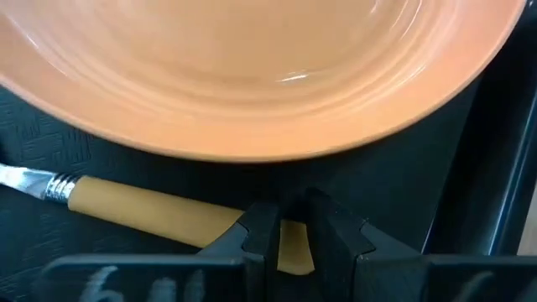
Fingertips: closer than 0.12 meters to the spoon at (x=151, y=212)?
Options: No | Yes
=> Yes
